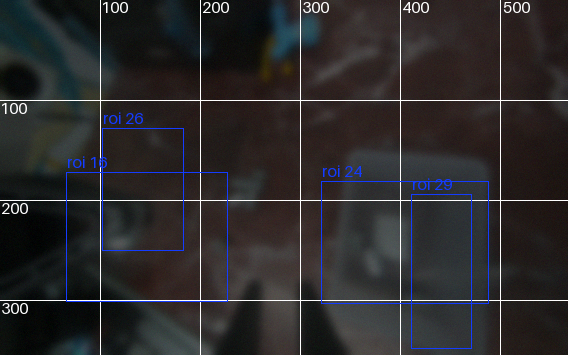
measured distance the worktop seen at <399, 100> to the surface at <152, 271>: 18.0 inches
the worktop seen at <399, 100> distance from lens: 10.9 inches
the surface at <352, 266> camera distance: 9.8 inches
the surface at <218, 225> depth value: 12.5 inches
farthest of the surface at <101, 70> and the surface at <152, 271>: The surface at <101, 70>
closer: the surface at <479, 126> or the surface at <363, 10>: The surface at <479, 126>
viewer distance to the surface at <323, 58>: 12.8 inches
